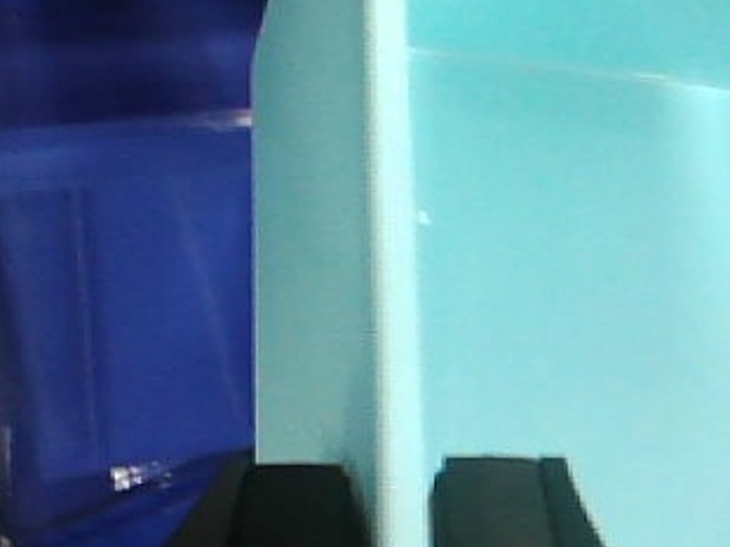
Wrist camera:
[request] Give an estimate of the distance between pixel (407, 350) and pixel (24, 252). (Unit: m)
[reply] 0.319
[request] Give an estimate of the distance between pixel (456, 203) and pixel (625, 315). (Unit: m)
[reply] 0.042
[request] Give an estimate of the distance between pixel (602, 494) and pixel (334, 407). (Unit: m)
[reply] 0.102
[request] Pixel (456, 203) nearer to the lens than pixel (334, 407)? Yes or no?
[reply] No.
